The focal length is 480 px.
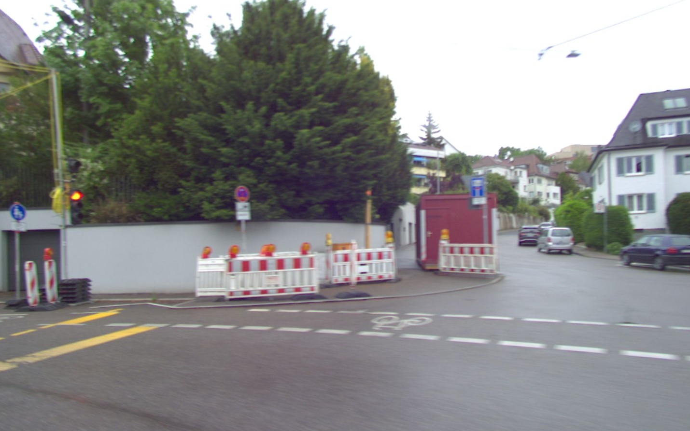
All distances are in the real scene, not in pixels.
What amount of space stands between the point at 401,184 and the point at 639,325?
11566 millimetres

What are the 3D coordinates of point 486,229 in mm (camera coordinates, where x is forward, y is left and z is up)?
(19178, -5643, -575)

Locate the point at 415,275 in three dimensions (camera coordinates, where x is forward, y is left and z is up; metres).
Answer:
(17.68, -2.58, -2.16)

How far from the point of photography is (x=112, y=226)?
47.6ft

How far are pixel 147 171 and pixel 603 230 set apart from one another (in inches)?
1089

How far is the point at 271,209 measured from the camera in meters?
14.4

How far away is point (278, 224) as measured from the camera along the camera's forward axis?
14.6 meters

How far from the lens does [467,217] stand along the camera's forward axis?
1922 centimetres

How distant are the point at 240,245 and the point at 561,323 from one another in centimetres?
961

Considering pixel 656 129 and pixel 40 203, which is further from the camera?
pixel 656 129

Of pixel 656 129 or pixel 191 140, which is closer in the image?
pixel 191 140

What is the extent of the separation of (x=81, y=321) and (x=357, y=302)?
18.7 feet

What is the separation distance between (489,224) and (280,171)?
30.8ft

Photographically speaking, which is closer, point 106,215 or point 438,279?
point 106,215

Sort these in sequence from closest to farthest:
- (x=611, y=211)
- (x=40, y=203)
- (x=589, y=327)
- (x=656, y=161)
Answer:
1. (x=589, y=327)
2. (x=40, y=203)
3. (x=611, y=211)
4. (x=656, y=161)

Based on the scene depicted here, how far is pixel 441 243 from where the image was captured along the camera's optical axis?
17378mm

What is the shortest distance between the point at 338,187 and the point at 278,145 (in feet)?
8.96

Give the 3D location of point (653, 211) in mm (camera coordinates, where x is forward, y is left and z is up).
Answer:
(36358, -23291, 282)

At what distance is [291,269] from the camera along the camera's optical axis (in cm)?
1130

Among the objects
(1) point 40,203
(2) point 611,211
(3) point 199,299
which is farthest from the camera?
(2) point 611,211

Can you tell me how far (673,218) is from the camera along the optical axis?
111 ft

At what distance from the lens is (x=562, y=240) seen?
99.8ft

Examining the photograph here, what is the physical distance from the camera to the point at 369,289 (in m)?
13.8
